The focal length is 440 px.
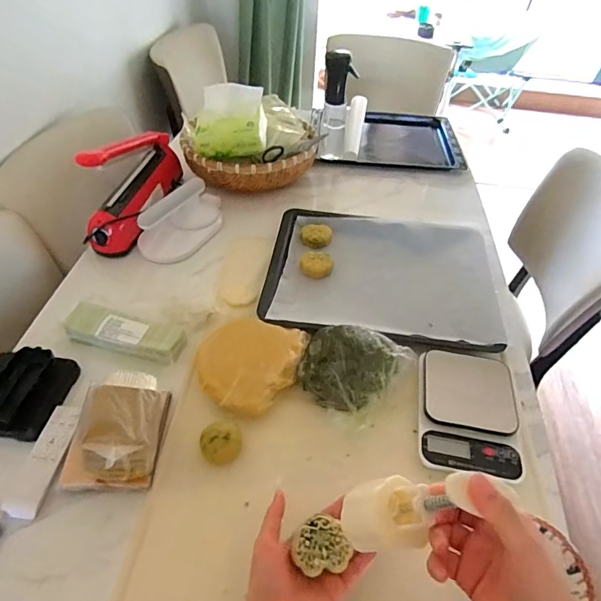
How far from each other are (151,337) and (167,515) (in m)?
0.25

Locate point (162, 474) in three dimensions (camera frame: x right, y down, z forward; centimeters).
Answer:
(-16.9, 21.4, 53.8)

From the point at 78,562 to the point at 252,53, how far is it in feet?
5.97

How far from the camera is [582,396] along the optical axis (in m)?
1.47

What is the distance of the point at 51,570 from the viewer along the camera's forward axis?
1.543 feet

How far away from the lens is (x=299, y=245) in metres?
0.84

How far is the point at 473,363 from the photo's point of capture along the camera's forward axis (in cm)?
62.9

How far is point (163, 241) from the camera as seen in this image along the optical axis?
860mm

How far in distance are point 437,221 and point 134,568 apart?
2.436 ft

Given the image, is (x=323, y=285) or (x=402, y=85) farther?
(x=402, y=85)

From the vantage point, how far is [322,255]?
2.611ft

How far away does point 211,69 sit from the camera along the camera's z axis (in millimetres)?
1571

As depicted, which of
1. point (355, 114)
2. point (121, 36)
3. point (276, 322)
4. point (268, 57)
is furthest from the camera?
point (268, 57)

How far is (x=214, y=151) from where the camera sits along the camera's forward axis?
2.907ft

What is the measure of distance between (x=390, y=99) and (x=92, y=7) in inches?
37.99

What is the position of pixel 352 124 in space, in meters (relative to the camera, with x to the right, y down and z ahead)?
(0.140, -0.470, 1.168)

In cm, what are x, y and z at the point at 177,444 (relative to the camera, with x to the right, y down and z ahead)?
(-15.9, 18.7, 56.9)

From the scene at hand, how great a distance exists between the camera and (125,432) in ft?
1.54

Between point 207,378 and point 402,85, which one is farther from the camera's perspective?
point 402,85

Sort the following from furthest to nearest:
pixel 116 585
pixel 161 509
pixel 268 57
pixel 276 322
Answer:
pixel 268 57, pixel 276 322, pixel 161 509, pixel 116 585

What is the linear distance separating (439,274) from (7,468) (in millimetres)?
708

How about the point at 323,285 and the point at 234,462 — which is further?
the point at 323,285

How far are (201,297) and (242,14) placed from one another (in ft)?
4.82
